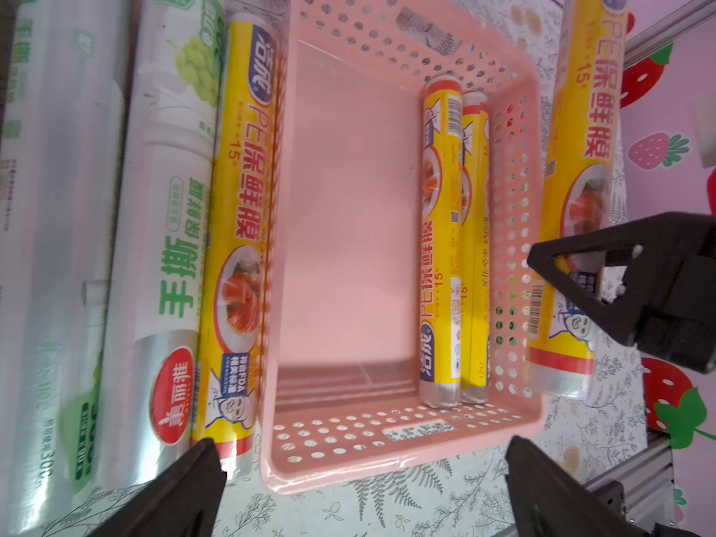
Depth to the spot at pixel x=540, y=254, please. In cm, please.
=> 20.5 centimetres
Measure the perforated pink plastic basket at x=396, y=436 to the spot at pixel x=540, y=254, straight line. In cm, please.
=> 15.8 centimetres
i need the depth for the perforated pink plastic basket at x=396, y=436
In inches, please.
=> 8.3 inches
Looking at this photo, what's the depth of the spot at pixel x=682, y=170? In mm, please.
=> 528 millimetres
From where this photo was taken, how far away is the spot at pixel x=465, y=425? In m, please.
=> 0.239 metres
